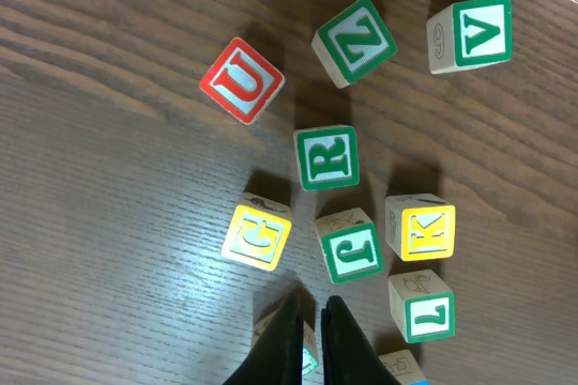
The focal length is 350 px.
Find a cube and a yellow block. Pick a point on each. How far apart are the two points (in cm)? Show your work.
Cube: at (470, 28), depth ≈ 16.8 cm
Yellow block: at (427, 220), depth ≈ 18.7 cm
Offset across the image ≈ 9.7 cm
Depth offset = 18.7 − 16.8 = 1.9 cm
Distance = √(offset across the image² + depth offset²) = √(9.7² + 1.9²) = 9.9 cm
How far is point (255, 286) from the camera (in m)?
0.219
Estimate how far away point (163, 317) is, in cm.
21.8
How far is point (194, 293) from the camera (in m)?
0.217
